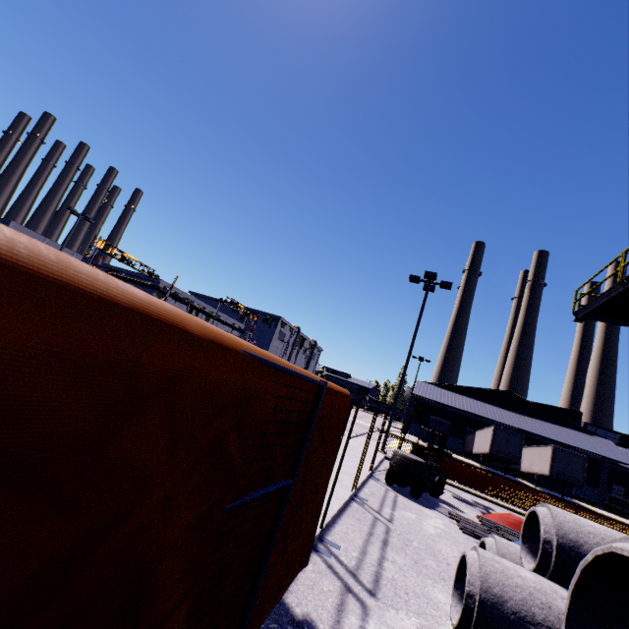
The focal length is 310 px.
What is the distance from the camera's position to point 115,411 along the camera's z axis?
715 millimetres

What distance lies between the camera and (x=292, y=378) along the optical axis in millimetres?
1796

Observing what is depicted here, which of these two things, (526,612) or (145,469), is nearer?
(145,469)

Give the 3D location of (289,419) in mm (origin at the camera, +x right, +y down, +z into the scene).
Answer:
(-151, 629, 1890)

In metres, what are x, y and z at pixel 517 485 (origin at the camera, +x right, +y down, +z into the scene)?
(9.45, 7.94, 14.64)

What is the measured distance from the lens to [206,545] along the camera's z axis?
1.32 meters

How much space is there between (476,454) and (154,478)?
44.3 metres

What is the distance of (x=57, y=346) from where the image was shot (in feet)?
1.86

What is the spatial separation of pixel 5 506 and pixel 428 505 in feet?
37.1

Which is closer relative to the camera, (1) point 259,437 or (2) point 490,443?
(1) point 259,437

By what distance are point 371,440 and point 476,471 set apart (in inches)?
258

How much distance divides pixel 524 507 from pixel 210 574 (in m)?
17.9

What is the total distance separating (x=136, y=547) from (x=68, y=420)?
21.7 inches

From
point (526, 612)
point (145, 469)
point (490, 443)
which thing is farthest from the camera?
point (490, 443)

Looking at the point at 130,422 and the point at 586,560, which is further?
the point at 586,560

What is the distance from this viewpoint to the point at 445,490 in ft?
42.5

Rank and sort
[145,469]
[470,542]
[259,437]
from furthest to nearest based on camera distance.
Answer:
[470,542], [259,437], [145,469]

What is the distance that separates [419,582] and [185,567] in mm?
5176

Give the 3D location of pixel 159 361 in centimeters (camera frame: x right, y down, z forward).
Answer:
(-40, 12, 81)

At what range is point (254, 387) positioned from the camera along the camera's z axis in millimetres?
1341

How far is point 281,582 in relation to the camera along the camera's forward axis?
9.07 ft

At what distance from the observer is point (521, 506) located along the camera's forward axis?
14.3m

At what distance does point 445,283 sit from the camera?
17891mm
